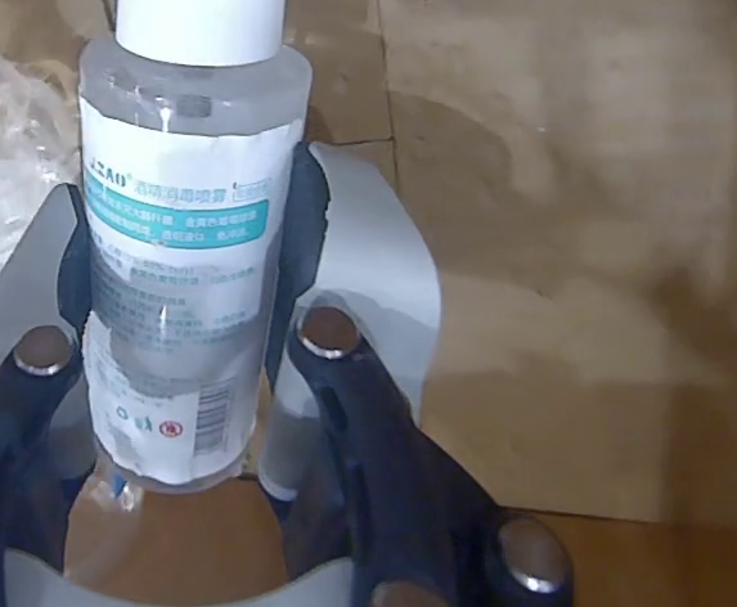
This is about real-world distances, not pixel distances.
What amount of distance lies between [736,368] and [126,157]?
0.14 meters

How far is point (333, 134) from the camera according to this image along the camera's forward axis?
0.14 m

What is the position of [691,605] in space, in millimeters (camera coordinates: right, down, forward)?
(72, 69, 171)

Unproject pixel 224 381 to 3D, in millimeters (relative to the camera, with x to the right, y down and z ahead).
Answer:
(-27, 15, 115)

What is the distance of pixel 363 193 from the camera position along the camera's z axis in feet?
0.33

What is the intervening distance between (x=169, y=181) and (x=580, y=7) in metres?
0.08

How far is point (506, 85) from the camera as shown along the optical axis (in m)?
0.13

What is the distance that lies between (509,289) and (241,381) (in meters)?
0.07

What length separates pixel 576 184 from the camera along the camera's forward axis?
13.8 cm

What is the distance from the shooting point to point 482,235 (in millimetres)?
148

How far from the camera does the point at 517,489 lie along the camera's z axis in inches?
7.47

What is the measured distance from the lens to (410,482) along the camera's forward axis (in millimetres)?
76

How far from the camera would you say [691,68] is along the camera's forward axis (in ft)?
0.40

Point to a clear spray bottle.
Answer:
[192,124]

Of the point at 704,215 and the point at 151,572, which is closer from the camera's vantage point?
the point at 704,215

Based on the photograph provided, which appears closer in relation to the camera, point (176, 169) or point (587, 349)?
point (176, 169)

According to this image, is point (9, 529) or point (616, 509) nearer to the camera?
point (9, 529)
